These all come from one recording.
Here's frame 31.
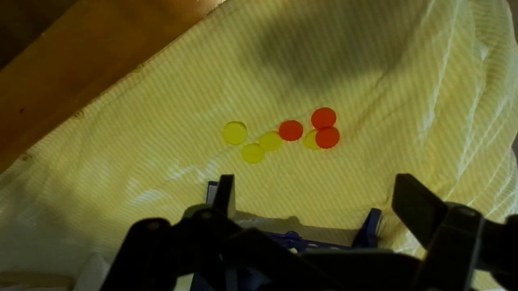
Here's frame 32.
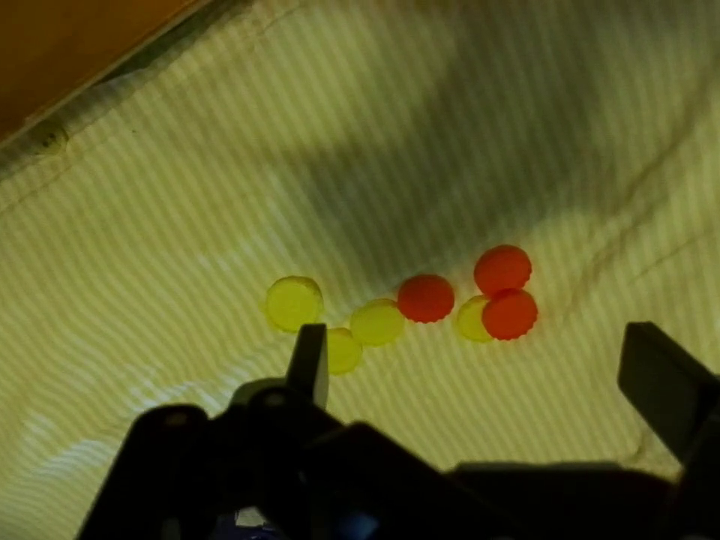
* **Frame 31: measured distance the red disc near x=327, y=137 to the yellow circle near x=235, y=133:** 12 cm
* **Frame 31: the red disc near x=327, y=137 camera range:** 39 cm
